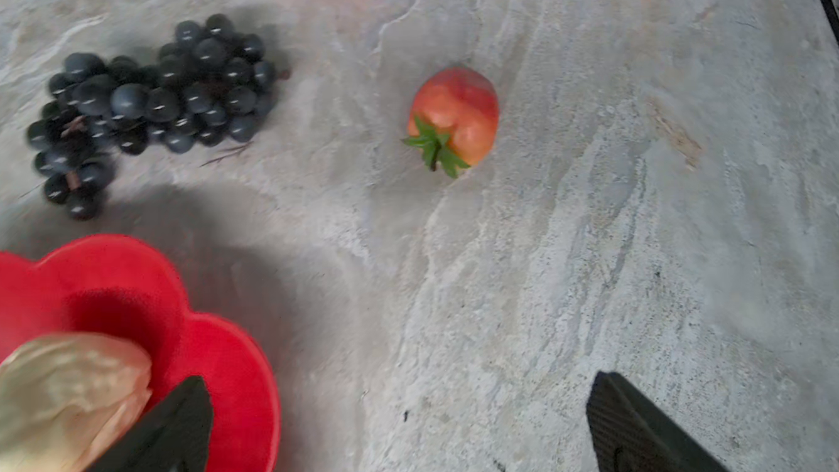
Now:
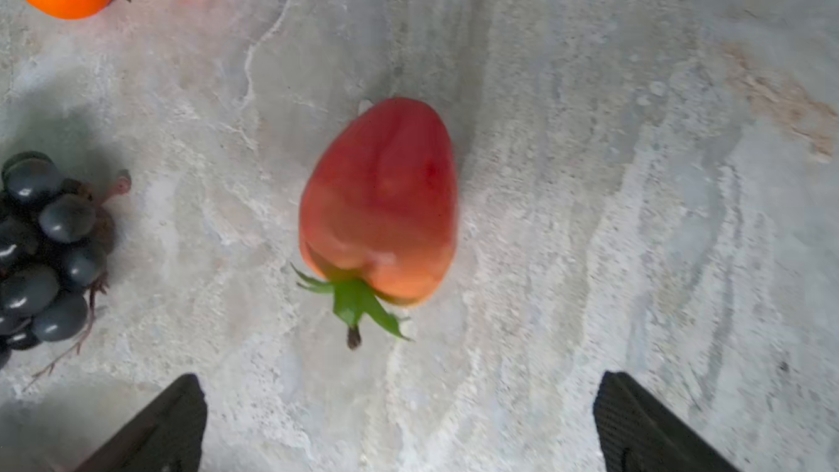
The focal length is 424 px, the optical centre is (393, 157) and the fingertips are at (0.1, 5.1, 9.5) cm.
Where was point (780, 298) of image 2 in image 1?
[660, 236]
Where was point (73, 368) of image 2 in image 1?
[219, 173]
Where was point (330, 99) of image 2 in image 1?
[426, 64]
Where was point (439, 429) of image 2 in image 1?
[452, 265]
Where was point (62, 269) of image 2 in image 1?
[257, 99]
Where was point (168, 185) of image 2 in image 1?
[314, 83]
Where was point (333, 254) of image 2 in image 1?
[436, 119]
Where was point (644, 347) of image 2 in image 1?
[582, 245]
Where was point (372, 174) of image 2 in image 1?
[461, 86]
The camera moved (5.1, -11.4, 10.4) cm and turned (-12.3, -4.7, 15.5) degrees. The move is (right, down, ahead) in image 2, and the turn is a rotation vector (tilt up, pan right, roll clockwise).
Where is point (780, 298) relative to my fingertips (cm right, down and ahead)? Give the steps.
Same point in image 1: (660, 236)
Lens distortion: small
Without the rotation = (660, 236) rotated by (12.3, 4.7, -15.5) degrees = (711, 64)
Parallax in y = 64 − 298 = -234 px
Pixels from centre = 64 − 157 = -93 px
Depth = (focal length × move down − pixels from centre × move ahead) / parallax = (424 × (-11.4) − (-93) × 10.4) / (-234) = (-4833.6 − (-967.2)) / (-234) = -3866.4 / (-234) = 16.5 cm
Right of the camera ≈ 15.1 cm
Down from the camera ≈ 5.2 cm
Offset = (right, down, depth) − fingertips = (15.1, 5.2, 16.5) − (0.1, 5.1, 9.5) = (15.0, 0.1, 7.0) cm
Between the fingers? no
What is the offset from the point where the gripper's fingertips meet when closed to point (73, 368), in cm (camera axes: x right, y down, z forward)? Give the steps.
Same point in image 1: (219, 173)
Lens distortion: small
Without the rotation = (219, 173) rotated by (12.3, 4.7, -15.5) degrees = (256, 124)
Parallax in y = 124 − 368 = -244 px
Pixels from centre = 124 − 157 = -33 px
Depth = (focal length × move down − pixels from centre × move ahead) / parallax = (424 × (-11.4) − (-33) × 10.4) / (-244) = (-4833.6 − (-343.2)) / (-244) = -4490.4 / (-244) = 18.4 cm
Right of the camera ≈ -14.0 cm
Down from the camera ≈ 8.6 cm
Offset = (right, down, depth) − fingertips = (-14.0, 8.6, 18.4) − (0.1, 5.1, 9.5) = (-14.1, 3.5, 8.9) cm
Between the fingers? no
